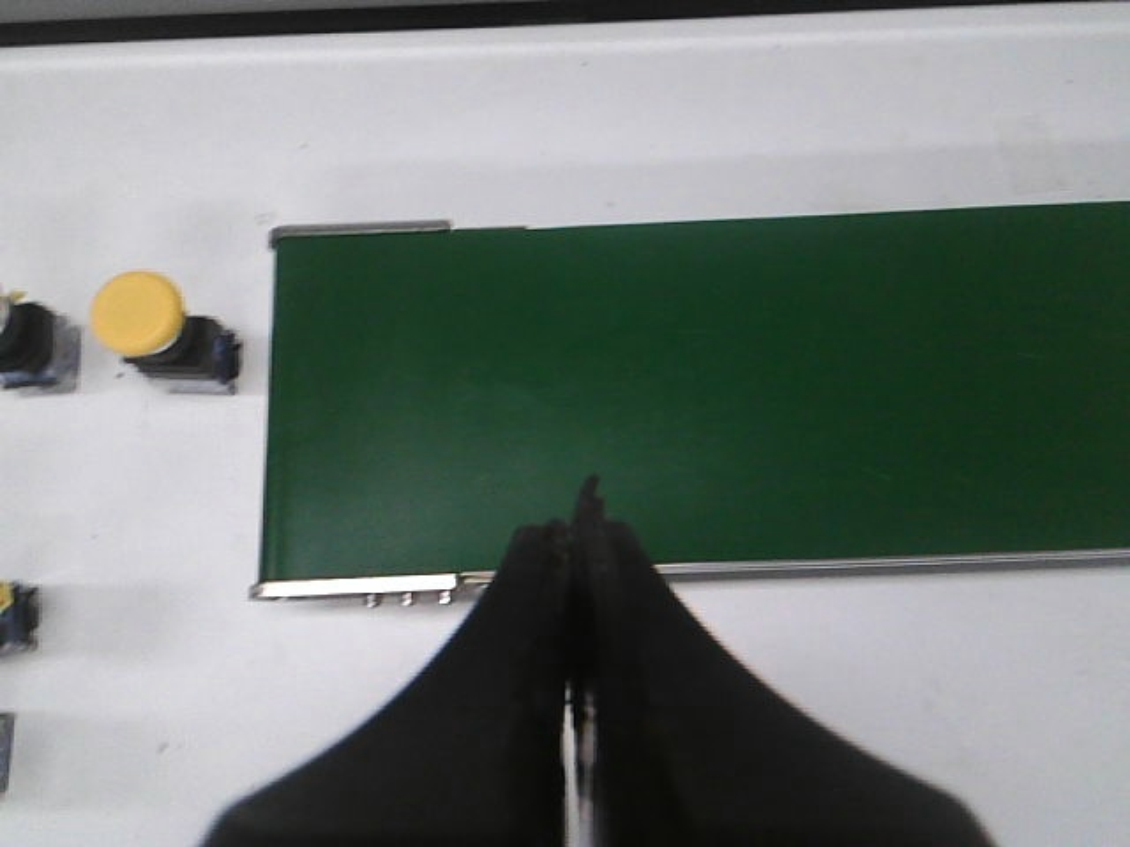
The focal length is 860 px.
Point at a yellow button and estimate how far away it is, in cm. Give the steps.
Location: (138, 307)
Edge pixels: (90, 314), (184, 314)
Apparent span = 184 - 90 = 94 px
Real span ~ 3.7 cm
Depth = focal length * real span / apparent span = 860 * 3.7 / 94 = 33.9 cm
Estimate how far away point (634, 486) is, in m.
0.343
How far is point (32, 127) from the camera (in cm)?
47.1
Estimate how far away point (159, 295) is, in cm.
35.9
